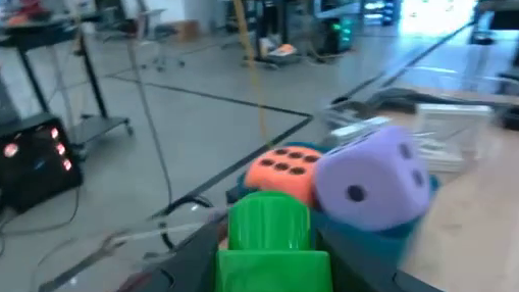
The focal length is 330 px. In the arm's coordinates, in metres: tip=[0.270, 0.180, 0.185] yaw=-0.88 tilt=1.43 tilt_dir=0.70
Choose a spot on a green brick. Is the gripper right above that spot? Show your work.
Green brick: pixel (271, 271)
Where the gripper would land: (266, 239)
Error right in the image ≈ 0.000 m
Error up in the image ≈ -0.025 m
Image right, in the arm's axes = (cos(yaw), sin(yaw)) = (cos(-0.88), sin(-0.88)) = (0.637, -0.771)
Image up, in the arm's axes = (-sin(yaw), cos(yaw)) = (0.771, 0.637)
Move = error right · image right + error up · image up = 0.000 · (0.637, -0.771) + (-0.025) · (0.771, 0.637) = (-0.019, -0.016) m
New position = tip + move = (0.270, 0.180) + (-0.019, -0.016) = (0.251, 0.164) m
Distance to move = √((-0.019)² + (-0.016)²) = 0.025 m
Lined up (within 0.02 m)? 0.025 ≥ 0.02, so no
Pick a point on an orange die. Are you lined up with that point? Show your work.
Orange die: pixel (283, 169)
Where the gripper would land: (266, 239)
Error right in the image ≈ 0.033 m
Error up in the image ≈ 0.238 m
Image right, in the arm's axes = (cos(yaw), sin(yaw)) = (cos(-0.88), sin(-0.88)) = (0.637, -0.771)
Image up, in the arm's axes = (-sin(yaw), cos(yaw)) = (0.771, 0.637)
Move = error right · image right + error up · image up = 0.033 · (0.637, -0.771) + 0.238 · (0.771, 0.637) = (0.205, 0.126) m
New position = tip + move = (0.270, 0.180) + (0.205, 0.126) = (0.475, 0.306) m
Distance to move = √(0.205² + 0.126²) = 0.241 m
Lined up (within 0.02 m)? 0.241 ≥ 0.02, so no
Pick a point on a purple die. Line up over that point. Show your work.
Purple die: pixel (371, 184)
Where the gripper would land: (266, 239)
Error right in the image ≈ 0.100 m
Error up in the image ≈ 0.161 m
Image right, in the arm's axes = (cos(yaw), sin(yaw)) = (cos(-0.88), sin(-0.88)) = (0.637, -0.771)
Image up, in the arm's axes = (-sin(yaw), cos(yaw)) = (0.771, 0.637)
Move = error right · image right + error up · image up = 0.100 · (0.637, -0.771) + 0.161 · (0.771, 0.637) = (0.188, 0.025) m
New position = tip + move = (0.270, 0.180) + (0.188, 0.025) = (0.458, 0.205) m
Distance to move = √(0.188² + 0.025²) = 0.190 m
Lined up before the move (within 0.02 m)? 0.190 ≥ 0.02, so no
